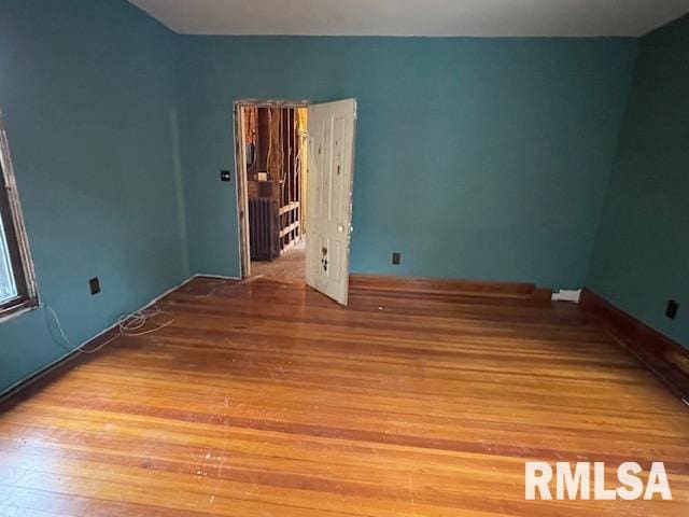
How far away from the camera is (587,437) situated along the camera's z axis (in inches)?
77.2

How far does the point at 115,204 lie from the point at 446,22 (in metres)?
3.15

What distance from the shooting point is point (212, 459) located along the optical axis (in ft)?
5.69

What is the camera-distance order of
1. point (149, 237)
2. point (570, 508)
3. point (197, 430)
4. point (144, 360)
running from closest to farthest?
point (570, 508) < point (197, 430) < point (144, 360) < point (149, 237)

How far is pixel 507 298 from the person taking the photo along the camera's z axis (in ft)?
13.0

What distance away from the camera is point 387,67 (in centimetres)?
358

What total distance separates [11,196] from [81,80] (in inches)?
38.6

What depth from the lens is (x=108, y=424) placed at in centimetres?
193

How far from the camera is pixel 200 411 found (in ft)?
6.76

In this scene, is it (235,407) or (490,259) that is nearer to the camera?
(235,407)

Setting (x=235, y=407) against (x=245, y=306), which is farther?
(x=245, y=306)

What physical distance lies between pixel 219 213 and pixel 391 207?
192 centimetres

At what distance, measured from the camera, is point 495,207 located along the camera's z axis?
12.6ft

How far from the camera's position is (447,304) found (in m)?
3.76

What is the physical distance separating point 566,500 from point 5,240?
326cm

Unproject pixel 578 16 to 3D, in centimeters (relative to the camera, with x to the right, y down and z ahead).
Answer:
(186, -192, 288)

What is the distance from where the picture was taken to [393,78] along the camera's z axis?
11.8 feet

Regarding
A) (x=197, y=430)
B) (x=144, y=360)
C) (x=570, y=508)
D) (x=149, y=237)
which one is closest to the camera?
(x=570, y=508)

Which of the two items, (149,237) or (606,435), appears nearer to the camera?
(606,435)

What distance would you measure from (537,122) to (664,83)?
3.11 ft

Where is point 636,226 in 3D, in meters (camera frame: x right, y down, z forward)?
(2.58, -0.28, 3.20)

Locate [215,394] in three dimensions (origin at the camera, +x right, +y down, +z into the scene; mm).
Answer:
(-786, 833, 2215)

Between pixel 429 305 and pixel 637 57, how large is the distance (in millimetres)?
2986
